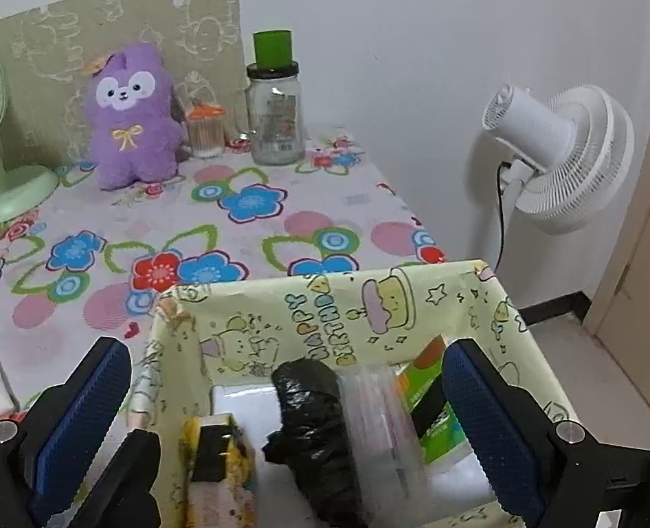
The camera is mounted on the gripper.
Query: Which one's further back, the spot at pixel (236, 488) or the spot at pixel (356, 204)?
Result: The spot at pixel (356, 204).
Query: Compare the spot at pixel (559, 69) with the spot at pixel (339, 435): which one is closer to the camera?
Result: The spot at pixel (339, 435).
Query: Distance from camera to the spot at pixel (312, 144): does it exceed 1300 mm? Return a boolean.
Result: False
Query: What is the depth value of the spot at pixel (337, 259)?
Result: 415 mm.
Query: What's the distance to the spot at pixel (432, 269) from the camera position?
Result: 246 mm.
